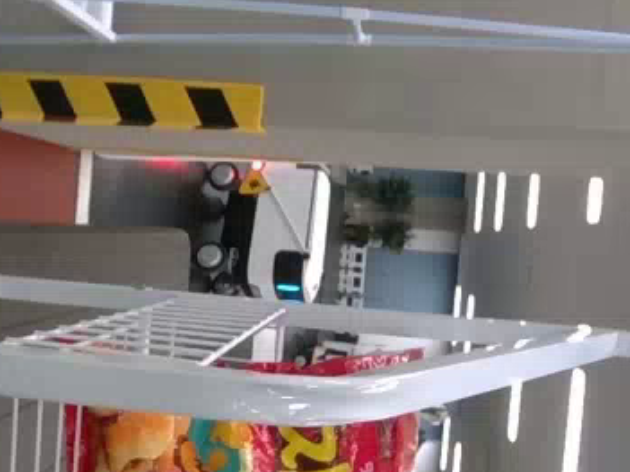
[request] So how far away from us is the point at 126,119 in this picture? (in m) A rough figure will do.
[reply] 1.5 metres
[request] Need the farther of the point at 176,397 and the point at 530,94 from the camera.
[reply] the point at 530,94
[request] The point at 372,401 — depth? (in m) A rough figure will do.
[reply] 0.2 metres
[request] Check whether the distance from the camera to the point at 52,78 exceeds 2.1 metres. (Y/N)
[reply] N
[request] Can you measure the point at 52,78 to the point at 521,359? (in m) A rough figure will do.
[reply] 1.4 metres
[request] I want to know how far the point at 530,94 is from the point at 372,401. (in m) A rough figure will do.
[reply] 1.3 metres
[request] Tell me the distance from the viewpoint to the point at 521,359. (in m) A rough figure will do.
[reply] 0.3 metres
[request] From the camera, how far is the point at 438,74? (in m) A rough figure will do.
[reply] 1.5 metres
